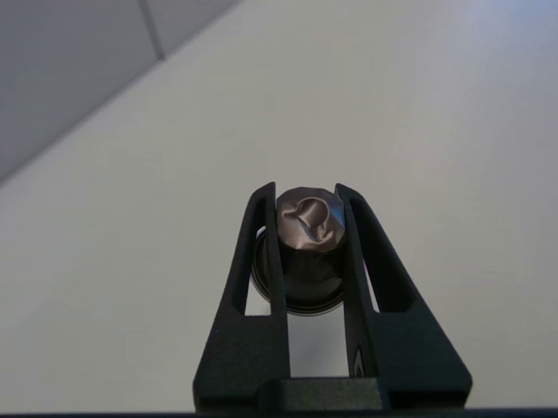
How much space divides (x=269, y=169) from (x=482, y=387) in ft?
0.492

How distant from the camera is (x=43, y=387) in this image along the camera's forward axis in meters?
0.156

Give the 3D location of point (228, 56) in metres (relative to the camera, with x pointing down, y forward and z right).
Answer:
(-0.128, 0.315, -0.042)

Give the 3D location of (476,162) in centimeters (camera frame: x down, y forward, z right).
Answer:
(-2.7, 21.3, 11.3)

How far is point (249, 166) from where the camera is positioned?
0.229 meters

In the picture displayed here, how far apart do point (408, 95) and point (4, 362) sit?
273 millimetres

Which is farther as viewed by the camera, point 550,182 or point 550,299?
point 550,182

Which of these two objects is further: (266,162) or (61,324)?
(266,162)

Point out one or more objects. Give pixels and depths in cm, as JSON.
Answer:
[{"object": "small coffee capsule", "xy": [310, 244], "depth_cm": 10.6}]

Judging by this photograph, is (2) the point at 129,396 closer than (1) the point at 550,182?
Yes

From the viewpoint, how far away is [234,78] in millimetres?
293

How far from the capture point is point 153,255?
0.636 ft

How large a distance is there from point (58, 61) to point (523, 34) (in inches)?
13.22

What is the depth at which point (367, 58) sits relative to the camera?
0.960ft

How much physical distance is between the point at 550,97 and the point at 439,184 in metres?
0.113

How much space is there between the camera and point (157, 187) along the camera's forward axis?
8.85 inches

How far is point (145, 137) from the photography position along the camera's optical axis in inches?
10.09

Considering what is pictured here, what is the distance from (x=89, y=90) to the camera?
0.825 ft
